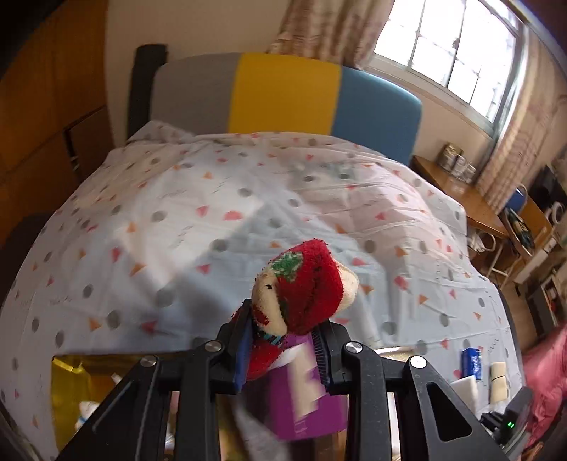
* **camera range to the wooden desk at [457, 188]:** 32.4 inches
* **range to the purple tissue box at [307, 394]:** 5.5 inches
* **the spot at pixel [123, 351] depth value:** 8.9 inches
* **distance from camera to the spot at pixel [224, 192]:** 17.7 inches
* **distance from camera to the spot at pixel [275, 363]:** 6.1 inches
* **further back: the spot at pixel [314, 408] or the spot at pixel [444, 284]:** the spot at pixel [444, 284]
